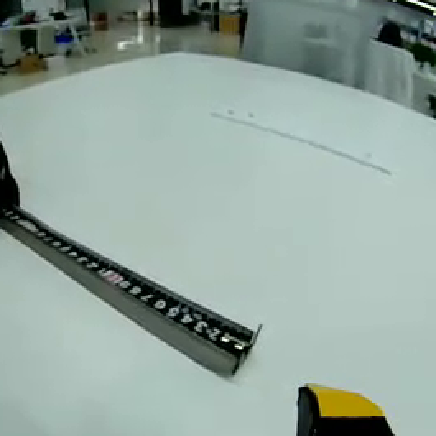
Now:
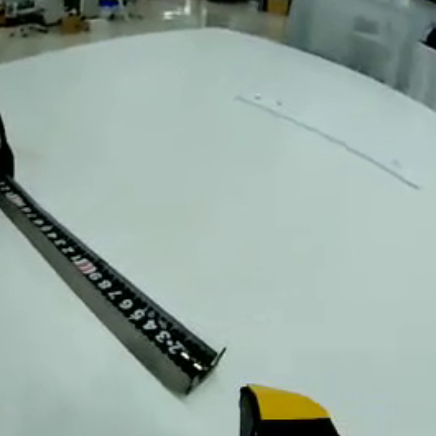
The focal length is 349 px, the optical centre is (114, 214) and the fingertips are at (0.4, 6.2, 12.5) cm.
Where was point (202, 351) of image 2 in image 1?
[240, 332]
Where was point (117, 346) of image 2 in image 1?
[155, 342]
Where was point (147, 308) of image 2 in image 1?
[180, 305]
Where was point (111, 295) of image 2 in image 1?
[144, 298]
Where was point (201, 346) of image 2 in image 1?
[238, 328]
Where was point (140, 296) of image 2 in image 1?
[172, 296]
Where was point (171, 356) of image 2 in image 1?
[213, 342]
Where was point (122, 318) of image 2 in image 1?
[160, 317]
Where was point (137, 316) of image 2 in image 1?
[173, 313]
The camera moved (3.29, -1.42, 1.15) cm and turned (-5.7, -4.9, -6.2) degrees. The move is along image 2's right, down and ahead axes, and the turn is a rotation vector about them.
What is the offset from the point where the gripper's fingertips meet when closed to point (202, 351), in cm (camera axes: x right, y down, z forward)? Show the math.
Match in image 1: (240, 332)
Lens distortion: too large to triangulate
Estimated depth ≈ 16.9 cm
Right of the camera ≈ 4.7 cm
Down from the camera ≈ 7.2 cm
From the fingertips = (right, down, depth) - fingertips = (4.7, 7.2, 16.9) - (0.4, 6.2, 12.5) = (4.3, 1.0, 4.4) cm
Between the fingers? no
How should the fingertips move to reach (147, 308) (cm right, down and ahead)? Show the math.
Match in image 1: (180, 305)
Lens distortion: small
Corrected for the turn = (180, 305) rotated by (5.7, 4.9, 6.2) degrees = (201, 278)
Disparity in x = 201 - 147 = 54 px
Pixels from centre = 201 - 114 = 87 px
Depth = (focal length · move right - pixels from centre · move ahead) / disparity = (349 · 3.29 - 87 · 1.15) / 54 = (1148.21 - 100.05) / 54 = 1048.16 / 54 = 19.4 cm
Right of the camera ≈ 1.9 cm
Down from the camera ≈ 5.4 cm
From the fingertips = (right, down, depth) - fingertips = (1.9, 5.4, 19.4) - (0.4, 6.2, 12.5) = (1.5, -0.8, 6.9) cm
Between the fingers? no
